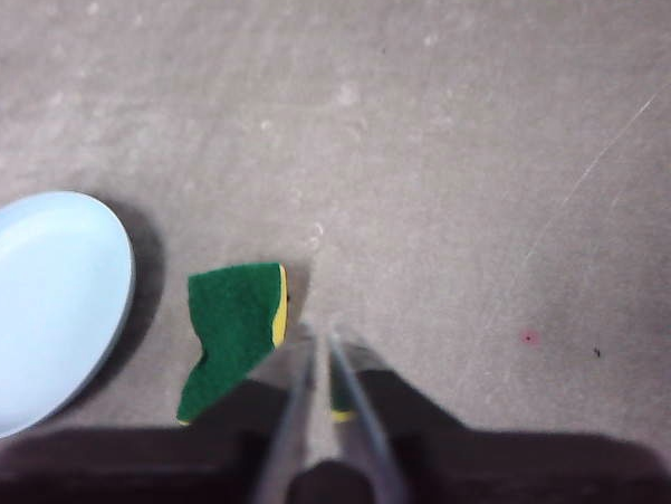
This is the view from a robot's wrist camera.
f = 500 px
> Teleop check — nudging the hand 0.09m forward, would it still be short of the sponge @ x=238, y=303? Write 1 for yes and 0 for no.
1
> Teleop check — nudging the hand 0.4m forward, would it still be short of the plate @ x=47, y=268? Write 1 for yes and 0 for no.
0
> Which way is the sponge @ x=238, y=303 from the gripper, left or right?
Left.
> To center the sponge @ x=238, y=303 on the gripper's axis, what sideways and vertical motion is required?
5.4cm left and 8.7cm down.
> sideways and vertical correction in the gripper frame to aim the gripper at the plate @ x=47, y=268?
22.8cm left and 10.7cm down.
